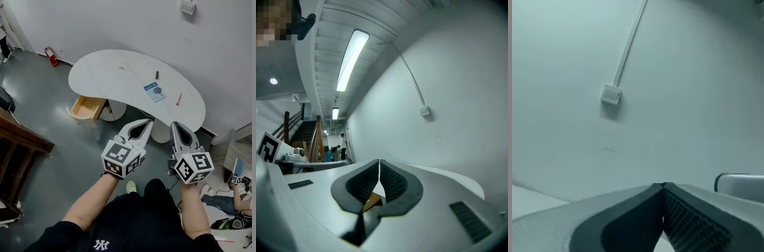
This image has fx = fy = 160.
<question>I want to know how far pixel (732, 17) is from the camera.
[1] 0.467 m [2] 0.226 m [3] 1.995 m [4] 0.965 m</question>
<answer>4</answer>
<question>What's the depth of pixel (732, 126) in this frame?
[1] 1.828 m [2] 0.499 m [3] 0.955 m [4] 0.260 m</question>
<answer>3</answer>
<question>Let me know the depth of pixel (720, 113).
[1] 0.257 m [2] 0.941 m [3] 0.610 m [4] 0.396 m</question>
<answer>2</answer>
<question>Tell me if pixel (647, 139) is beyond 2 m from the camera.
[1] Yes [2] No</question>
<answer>2</answer>
